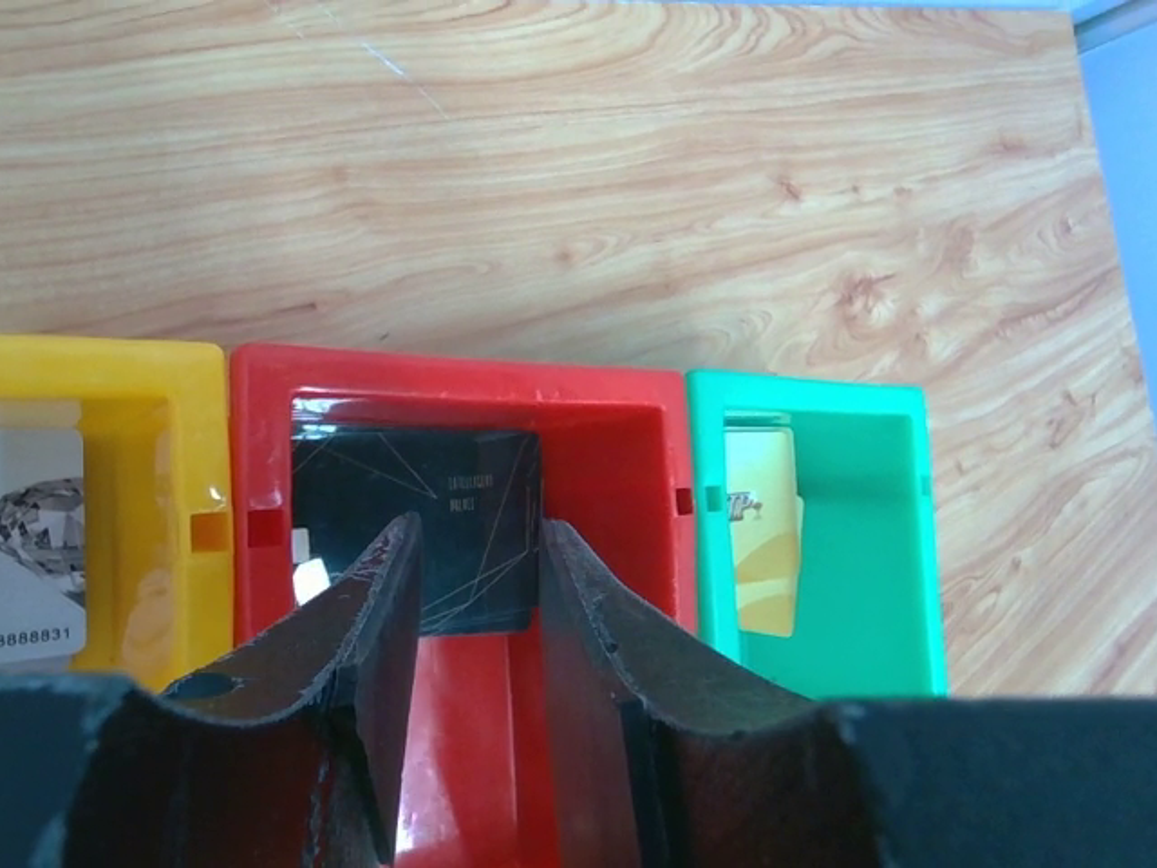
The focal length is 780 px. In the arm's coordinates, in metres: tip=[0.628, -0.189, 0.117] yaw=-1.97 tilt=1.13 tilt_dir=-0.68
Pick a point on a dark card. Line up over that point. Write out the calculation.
Dark card: at (375, 474)
Going straight down, the gripper lands at: (310, 544)
Gap right in the image ~ 0.006 m
Gap up in the image ~ 0.018 m
Image right, in the arm's axes = (cos(yaw), sin(yaw)) = (cos(-1.97), sin(-1.97)) = (-0.389, -0.921)
Image up, in the arm's axes = (-sin(yaw), cos(yaw)) = (0.921, -0.389)
Move = gap right * image right + gap up * image up = 0.006 * (-0.389, -0.921) + 0.018 * (0.921, -0.389) = (0.014, -0.013) m
Goal = tip + move = (0.628, -0.189) + (0.014, -0.013) = (0.642, -0.202) m
Length of the move = sqrt(0.014**2 + (-0.013)**2) = 0.019 m
Lined up before moving (within 0.02 m)? 0.019 < 0.02, so yes
